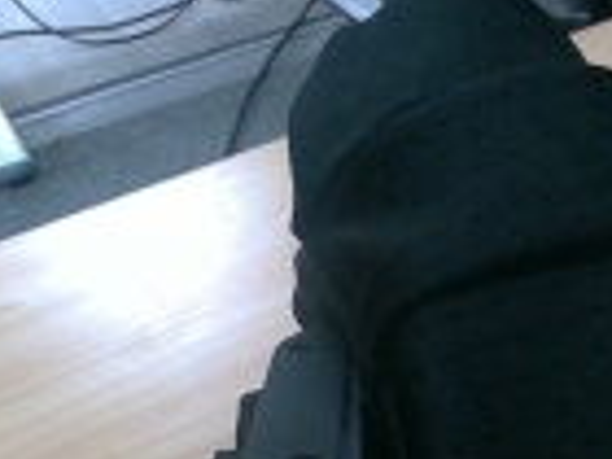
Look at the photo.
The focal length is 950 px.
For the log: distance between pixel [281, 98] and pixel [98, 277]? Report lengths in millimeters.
1425 millimeters

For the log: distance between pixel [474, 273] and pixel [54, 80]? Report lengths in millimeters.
1932 millimeters

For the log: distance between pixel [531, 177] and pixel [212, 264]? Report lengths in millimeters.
324 millimeters

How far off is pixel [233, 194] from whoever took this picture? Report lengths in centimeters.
44.9 centimeters

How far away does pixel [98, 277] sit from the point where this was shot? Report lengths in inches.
16.2 inches

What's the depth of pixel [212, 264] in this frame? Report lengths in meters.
0.410 meters

